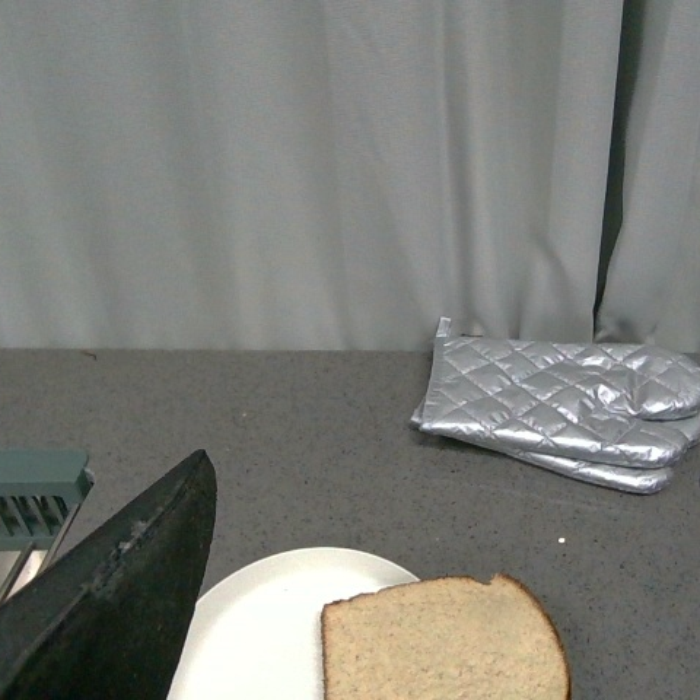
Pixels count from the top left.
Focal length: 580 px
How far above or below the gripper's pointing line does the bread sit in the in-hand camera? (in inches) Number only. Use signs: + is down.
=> 9.3
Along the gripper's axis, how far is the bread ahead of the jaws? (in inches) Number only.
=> 5.0
